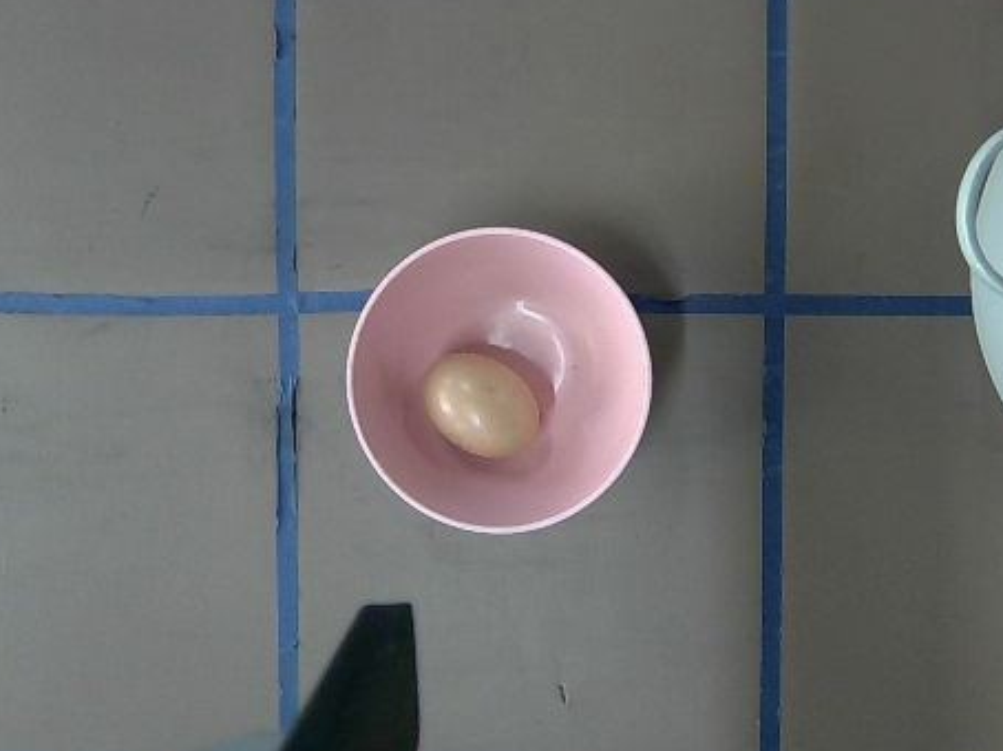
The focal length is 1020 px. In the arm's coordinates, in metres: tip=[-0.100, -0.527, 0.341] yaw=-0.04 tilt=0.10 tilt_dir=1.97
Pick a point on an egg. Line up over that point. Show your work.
Egg: pixel (484, 400)
Where the gripper would land: (699, 367)
Error right in the image ≈ -0.099 m
Error up in the image ≈ -0.010 m
Image right, in the arm's axes = (cos(yaw), sin(yaw)) = (cos(-0.04), sin(-0.04)) = (0.999, -0.040)
Image up, in the arm's axes = (-sin(yaw), cos(yaw)) = (0.040, 0.999)
Move = error right × image right + error up × image up = -0.099 × (0.999, -0.040) + (-0.010) × (0.040, 0.999) = (-0.099, -0.006) m
Goal = tip + move = (-0.100, -0.527) + (-0.099, -0.006) = (-0.199, -0.533) m
Distance to move = √((-0.099)² + (-0.006)²) = 0.099 m
Lined up before moving (within 0.02 m)? 0.099 ≥ 0.02, so no
